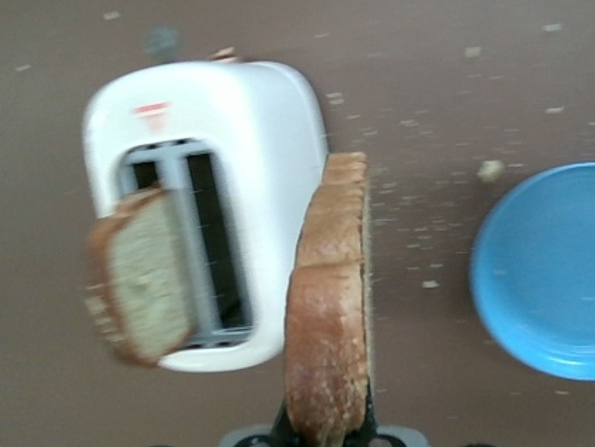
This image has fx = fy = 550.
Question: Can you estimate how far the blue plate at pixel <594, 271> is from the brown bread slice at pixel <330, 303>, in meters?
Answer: 0.428 m

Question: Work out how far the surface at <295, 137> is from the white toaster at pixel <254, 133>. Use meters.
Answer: 0.068 m

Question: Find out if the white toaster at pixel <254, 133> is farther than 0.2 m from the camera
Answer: yes

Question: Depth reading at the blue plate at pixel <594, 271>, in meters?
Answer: 0.466 m

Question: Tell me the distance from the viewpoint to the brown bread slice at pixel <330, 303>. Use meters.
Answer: 0.124 m

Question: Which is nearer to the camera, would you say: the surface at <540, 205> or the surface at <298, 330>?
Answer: the surface at <298, 330>

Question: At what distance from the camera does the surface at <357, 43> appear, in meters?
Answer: 0.484 m

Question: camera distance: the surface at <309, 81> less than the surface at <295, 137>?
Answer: no

